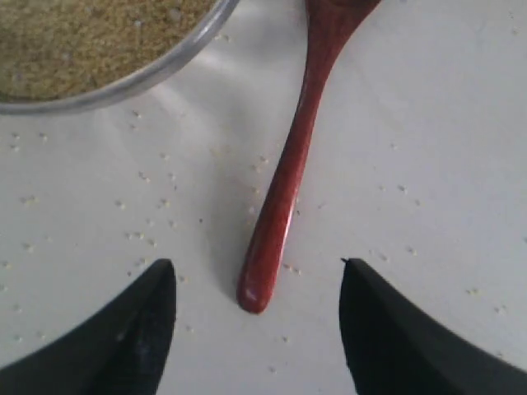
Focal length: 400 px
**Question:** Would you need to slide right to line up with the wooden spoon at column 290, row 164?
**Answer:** Yes

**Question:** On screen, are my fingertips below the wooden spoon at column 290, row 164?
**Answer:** Yes

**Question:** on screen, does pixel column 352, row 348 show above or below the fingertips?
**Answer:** Below

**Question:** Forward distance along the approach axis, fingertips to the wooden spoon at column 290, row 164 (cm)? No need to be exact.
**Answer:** 6 cm

